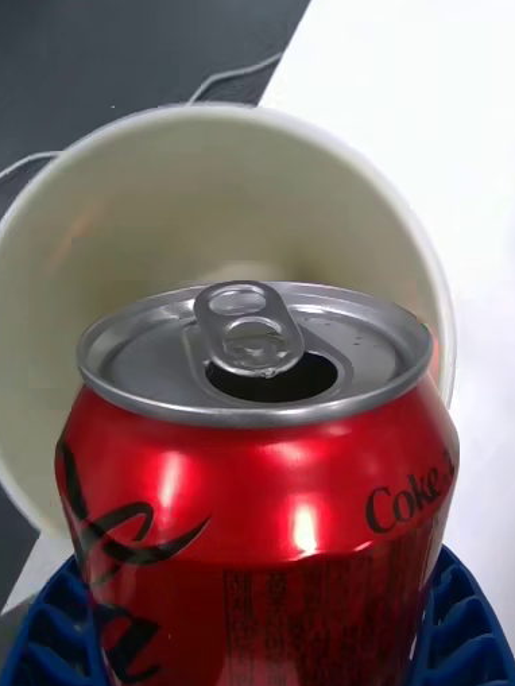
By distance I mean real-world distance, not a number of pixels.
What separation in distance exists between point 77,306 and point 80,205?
56 mm

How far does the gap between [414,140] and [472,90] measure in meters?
0.06

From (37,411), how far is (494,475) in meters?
0.36

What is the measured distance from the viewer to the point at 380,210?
23.9cm

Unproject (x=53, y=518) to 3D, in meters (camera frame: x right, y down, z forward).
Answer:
(-0.088, 0.076, 0.226)

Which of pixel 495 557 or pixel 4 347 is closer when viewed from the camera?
pixel 4 347

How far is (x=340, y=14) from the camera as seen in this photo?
43.0 centimetres

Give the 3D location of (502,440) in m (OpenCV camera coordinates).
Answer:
(0.207, 0.082, 0.440)

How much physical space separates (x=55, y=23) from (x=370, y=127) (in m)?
1.04

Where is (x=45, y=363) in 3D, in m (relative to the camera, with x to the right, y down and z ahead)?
(-0.107, 0.010, 0.266)

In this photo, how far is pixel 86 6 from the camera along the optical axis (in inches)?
46.03

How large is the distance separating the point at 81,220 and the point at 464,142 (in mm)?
334

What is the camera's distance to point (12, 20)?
1179mm

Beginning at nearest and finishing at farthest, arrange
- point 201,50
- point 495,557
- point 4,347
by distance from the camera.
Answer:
point 4,347 → point 495,557 → point 201,50

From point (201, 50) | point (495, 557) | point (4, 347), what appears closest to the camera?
point (4, 347)

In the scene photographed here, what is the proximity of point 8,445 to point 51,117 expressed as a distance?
113.3 cm

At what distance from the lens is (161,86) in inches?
45.63

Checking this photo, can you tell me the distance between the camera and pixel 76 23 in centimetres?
117.1

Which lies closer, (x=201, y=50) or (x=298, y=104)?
(x=298, y=104)

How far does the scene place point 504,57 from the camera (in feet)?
1.43

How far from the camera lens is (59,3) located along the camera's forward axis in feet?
3.85

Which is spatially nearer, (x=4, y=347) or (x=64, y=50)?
(x=4, y=347)

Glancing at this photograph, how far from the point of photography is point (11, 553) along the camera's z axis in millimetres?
1152
